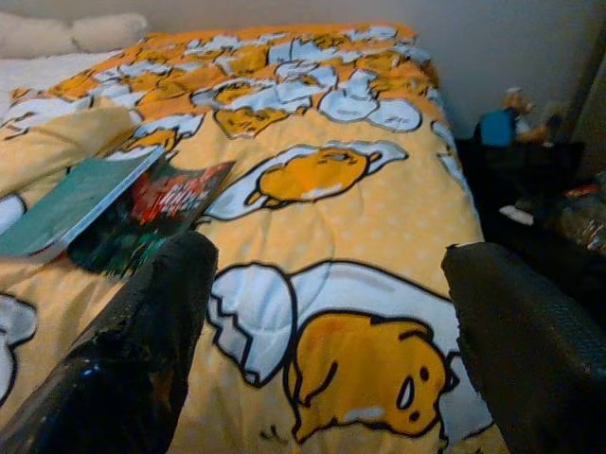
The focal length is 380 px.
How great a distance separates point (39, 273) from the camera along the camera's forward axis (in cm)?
40.8

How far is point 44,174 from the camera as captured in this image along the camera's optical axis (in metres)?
0.51

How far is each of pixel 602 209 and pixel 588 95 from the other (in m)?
0.53

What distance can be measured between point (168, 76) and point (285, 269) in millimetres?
780

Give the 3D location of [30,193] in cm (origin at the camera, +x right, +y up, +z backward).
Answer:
(-34.7, 4.2, -49.5)

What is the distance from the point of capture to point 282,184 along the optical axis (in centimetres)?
46.7

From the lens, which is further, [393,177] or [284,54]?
[284,54]

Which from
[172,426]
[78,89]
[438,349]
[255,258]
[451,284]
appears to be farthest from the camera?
[78,89]

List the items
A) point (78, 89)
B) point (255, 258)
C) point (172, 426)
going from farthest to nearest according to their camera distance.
point (78, 89) → point (255, 258) → point (172, 426)

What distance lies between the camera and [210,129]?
616mm

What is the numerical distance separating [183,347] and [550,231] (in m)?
0.99

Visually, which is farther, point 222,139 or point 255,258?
point 222,139

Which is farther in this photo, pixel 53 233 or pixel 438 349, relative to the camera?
pixel 53 233

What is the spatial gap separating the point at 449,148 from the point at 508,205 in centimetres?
51.0

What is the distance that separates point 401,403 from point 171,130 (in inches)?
20.74

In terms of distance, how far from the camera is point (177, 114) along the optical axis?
0.70 metres

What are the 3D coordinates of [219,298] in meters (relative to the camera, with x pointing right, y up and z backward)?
(-0.078, -0.069, -0.368)

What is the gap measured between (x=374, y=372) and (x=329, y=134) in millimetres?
349

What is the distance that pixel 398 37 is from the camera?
3.677 ft

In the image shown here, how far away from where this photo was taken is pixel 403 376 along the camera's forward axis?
327 millimetres

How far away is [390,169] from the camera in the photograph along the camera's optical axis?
471 mm

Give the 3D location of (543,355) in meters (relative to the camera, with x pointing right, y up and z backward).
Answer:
(0.041, -0.022, -0.064)

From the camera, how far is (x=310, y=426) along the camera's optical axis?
1.165ft
